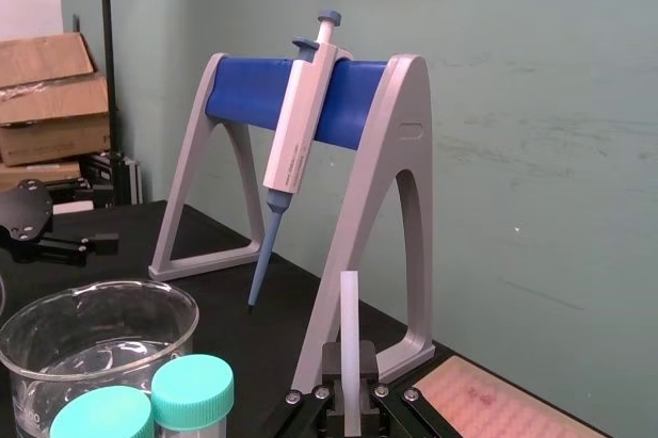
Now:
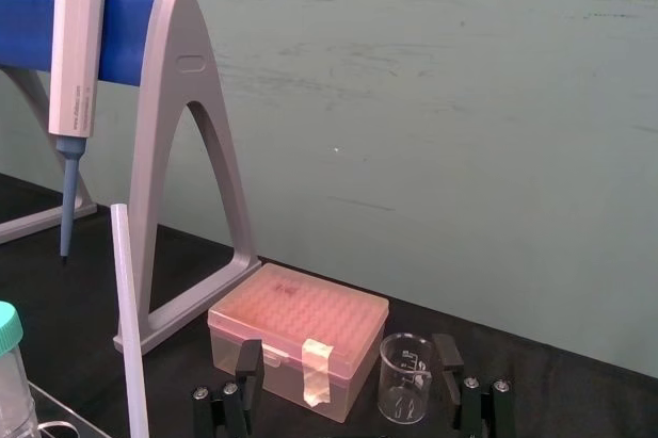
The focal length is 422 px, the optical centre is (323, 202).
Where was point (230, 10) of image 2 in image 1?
hidden
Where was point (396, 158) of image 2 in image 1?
[595, 249]
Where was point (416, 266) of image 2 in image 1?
[608, 385]
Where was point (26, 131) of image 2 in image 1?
[215, 173]
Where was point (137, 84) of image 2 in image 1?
[353, 148]
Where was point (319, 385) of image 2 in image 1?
out of view
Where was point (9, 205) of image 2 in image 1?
[199, 239]
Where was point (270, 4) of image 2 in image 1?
[462, 74]
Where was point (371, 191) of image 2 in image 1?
[556, 282]
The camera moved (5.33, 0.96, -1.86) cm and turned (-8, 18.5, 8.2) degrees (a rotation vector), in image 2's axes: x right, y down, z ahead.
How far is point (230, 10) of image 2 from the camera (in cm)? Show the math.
Same point in image 1: hidden, so can't triangulate
Depth ≈ 71.7 cm
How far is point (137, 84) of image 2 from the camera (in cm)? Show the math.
Same point in image 1: (353, 148)
Lens distortion: small
With the camera's turn undone = (353, 148) rotated by (8, -18.5, -8.2) degrees = (200, 90)
Disparity in x = 200 − 137 = 63 px
Pixels from centre = 200 − 323 = -123 px
Depth = (focal length × move right − pixels from centre × move ahead) / disparity = (422 × 5.33 − (-123) × (-1.86)) / 63 = (2249.26 − 228.78) / 63 = 2020.48 / 63 = 32.1 cm
